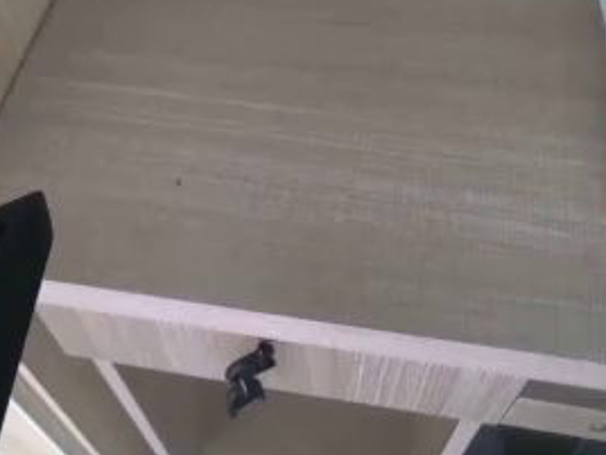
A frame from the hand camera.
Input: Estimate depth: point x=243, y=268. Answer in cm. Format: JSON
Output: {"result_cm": 37.7}
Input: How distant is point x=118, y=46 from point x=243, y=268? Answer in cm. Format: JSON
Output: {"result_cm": 18.0}
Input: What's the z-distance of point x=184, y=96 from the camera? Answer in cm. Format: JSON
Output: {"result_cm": 43.8}
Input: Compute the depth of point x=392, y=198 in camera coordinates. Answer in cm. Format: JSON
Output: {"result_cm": 40.1}
